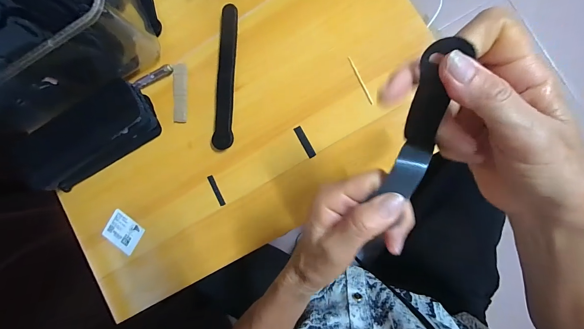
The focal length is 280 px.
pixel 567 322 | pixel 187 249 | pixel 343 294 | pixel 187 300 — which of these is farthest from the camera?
pixel 187 300

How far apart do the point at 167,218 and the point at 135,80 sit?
21.5 centimetres

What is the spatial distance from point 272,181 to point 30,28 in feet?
1.01

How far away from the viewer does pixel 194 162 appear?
417mm

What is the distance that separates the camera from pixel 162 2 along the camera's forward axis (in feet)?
1.45

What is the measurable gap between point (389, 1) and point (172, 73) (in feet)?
1.06

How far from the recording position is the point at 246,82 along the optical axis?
0.41m

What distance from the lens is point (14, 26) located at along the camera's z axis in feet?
0.94

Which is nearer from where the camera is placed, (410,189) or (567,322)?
(410,189)

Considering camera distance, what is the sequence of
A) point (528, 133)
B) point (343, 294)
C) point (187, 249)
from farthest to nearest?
point (187, 249) > point (343, 294) > point (528, 133)

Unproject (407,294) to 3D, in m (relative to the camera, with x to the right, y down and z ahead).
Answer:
(0.148, 0.167, 0.362)

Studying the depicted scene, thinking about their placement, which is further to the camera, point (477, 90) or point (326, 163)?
point (326, 163)

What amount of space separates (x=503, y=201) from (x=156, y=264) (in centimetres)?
44.2

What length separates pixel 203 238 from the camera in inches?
16.13

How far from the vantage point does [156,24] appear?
43.4 cm

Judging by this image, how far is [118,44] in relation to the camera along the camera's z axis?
1.258ft

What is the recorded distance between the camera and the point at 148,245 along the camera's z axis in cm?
43.8

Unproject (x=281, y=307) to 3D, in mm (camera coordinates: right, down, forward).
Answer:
(-10, 133, 262)

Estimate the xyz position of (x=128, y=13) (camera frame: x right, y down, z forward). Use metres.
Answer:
(-0.251, -0.232, 0.432)

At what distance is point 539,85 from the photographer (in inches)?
5.88

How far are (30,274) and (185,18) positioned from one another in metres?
0.54

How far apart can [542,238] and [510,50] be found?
0.13 meters

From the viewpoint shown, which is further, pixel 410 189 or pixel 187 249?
pixel 187 249
